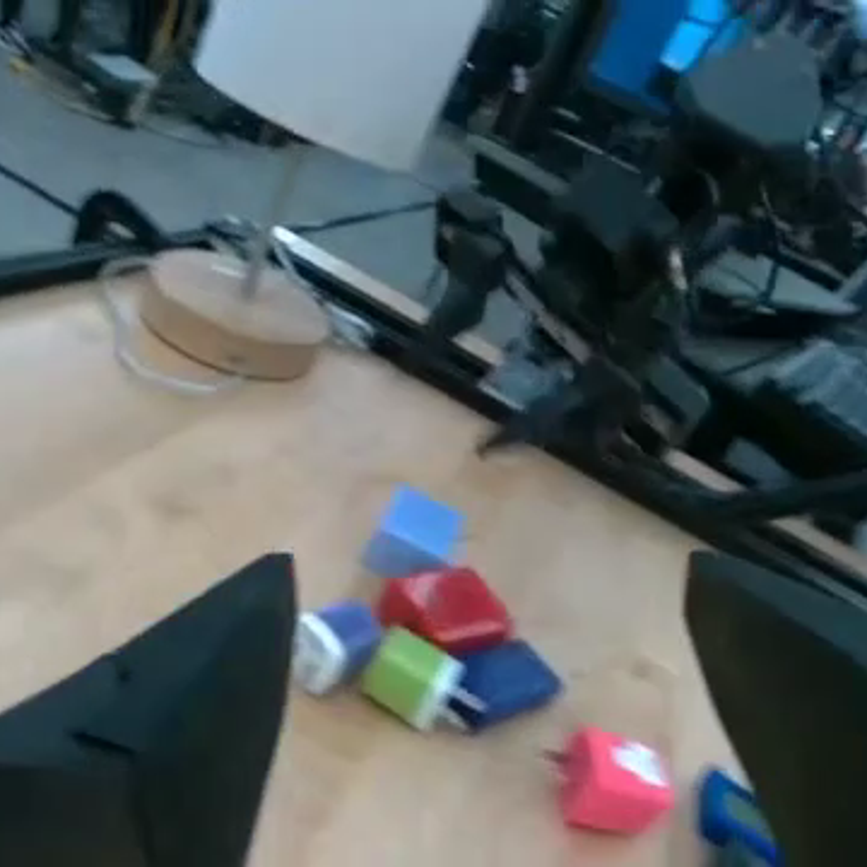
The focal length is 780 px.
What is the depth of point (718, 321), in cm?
97.3
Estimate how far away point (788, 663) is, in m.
0.082
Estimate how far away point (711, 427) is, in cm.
90.2
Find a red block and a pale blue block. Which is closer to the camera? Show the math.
Red block: pixel (615, 795), depth ≈ 33.0 cm
Pale blue block: pixel (413, 545), depth ≈ 42.1 cm
Depths: 33.0 < 42.1
Answer: red block
